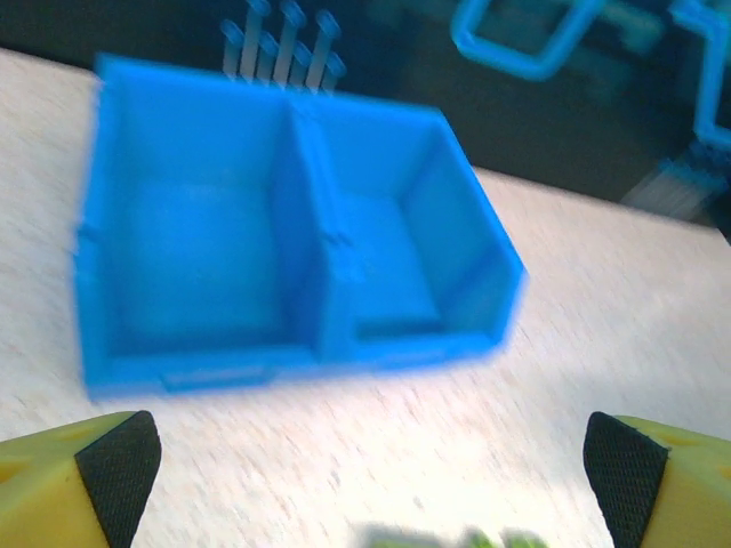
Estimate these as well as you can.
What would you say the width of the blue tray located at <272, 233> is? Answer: about 0.303m
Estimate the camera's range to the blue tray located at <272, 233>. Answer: about 0.426m
